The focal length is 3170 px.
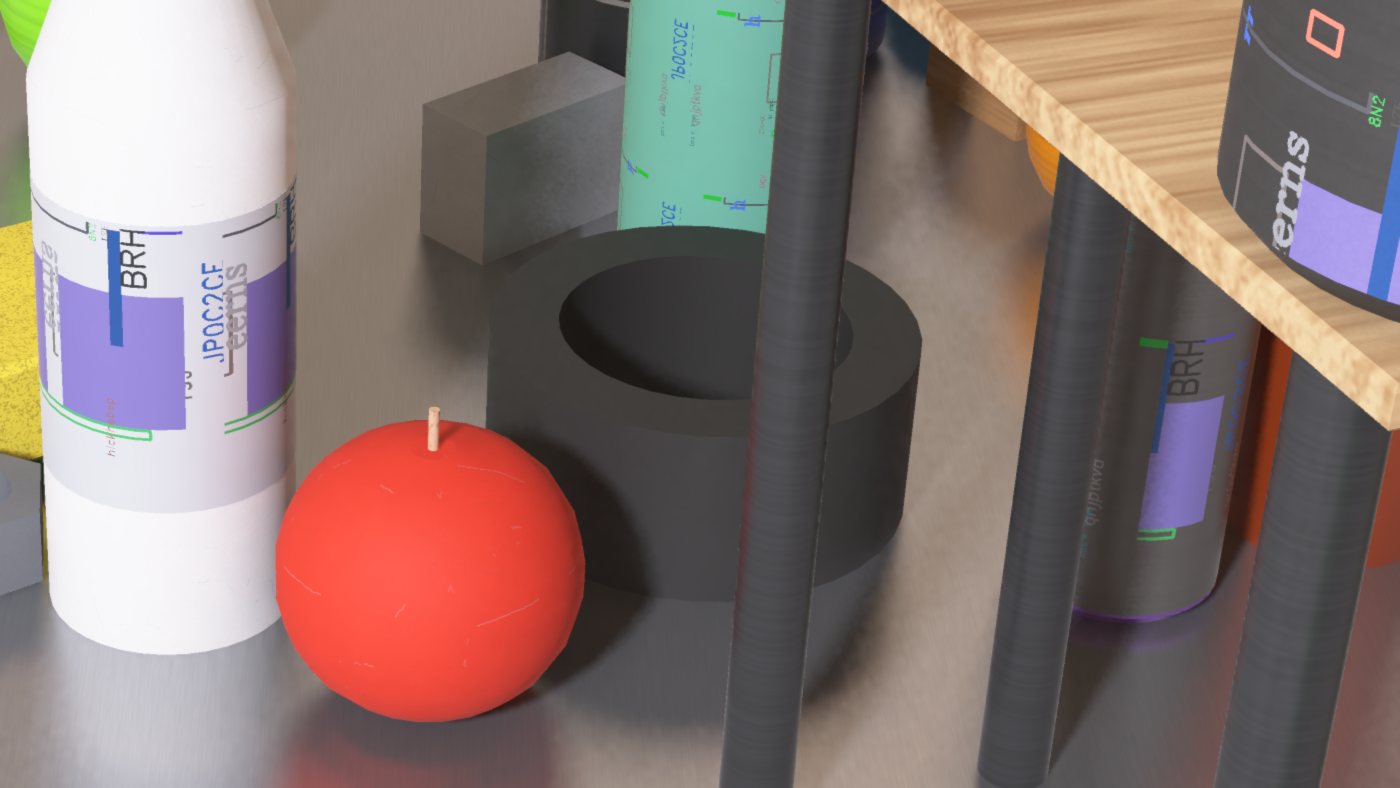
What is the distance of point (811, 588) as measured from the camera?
67.8 cm

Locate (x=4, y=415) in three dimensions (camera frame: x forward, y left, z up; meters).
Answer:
(0.803, 0.176, -0.005)

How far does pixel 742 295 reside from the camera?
853 millimetres

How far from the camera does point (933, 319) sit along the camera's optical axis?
0.927 metres

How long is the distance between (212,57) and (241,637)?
15.1 centimetres

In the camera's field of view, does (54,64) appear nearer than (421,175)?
Yes

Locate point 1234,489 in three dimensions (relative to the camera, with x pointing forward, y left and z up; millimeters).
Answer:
(830, -140, -25)

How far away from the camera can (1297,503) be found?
1.565ft

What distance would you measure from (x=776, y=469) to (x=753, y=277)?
0.198 metres

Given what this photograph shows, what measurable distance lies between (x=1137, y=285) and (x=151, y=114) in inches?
9.12

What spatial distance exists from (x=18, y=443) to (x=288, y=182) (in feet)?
0.441

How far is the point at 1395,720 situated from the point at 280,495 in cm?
27.4

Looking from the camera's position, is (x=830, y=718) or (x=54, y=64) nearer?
(x=54, y=64)

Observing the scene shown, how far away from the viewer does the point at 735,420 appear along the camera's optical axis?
0.775 m

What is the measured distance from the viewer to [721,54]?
862 mm

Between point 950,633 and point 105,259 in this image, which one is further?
point 950,633

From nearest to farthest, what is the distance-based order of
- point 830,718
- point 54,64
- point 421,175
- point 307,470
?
point 54,64 → point 830,718 → point 307,470 → point 421,175

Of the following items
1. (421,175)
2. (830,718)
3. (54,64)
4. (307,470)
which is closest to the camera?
(54,64)

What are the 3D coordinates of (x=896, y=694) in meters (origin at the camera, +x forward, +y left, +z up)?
(0.763, -0.047, -0.072)

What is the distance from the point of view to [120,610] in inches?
29.62

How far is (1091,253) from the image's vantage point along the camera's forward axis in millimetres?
663

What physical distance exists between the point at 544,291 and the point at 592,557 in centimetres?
7.6

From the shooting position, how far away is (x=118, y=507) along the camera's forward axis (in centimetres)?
73.8
